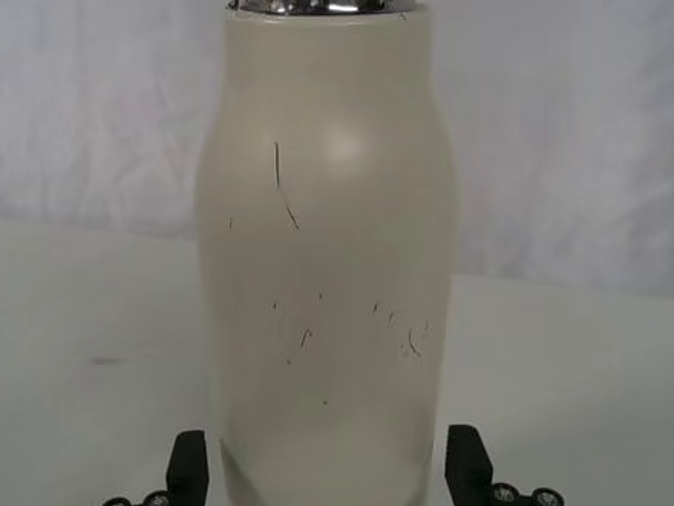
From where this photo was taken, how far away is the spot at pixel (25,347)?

Approximately 0.361 m.

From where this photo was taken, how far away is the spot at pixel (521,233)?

Approximately 0.489 m.

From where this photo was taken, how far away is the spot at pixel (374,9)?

Approximately 0.122 m.

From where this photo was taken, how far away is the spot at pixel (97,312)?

Approximately 0.398 m.

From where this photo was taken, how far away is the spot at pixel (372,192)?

Approximately 0.125 m.

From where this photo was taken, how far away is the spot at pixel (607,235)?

Approximately 0.478 m.

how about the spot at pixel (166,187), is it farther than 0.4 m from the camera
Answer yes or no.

Yes.

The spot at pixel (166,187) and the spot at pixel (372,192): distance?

Approximately 0.448 m.

